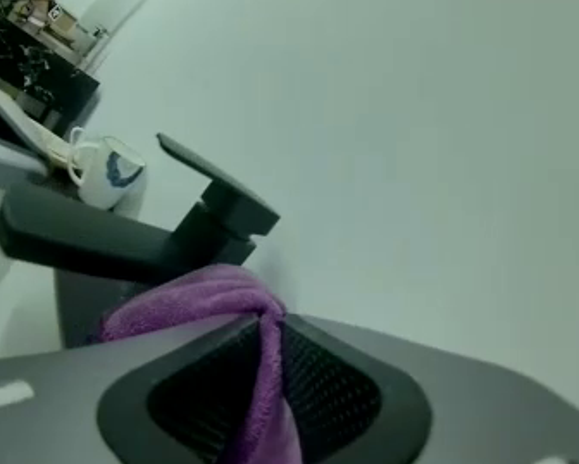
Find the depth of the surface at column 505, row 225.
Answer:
The depth is 145 mm.
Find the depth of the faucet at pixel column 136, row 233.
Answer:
The depth is 143 mm.
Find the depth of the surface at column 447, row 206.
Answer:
The depth is 166 mm.
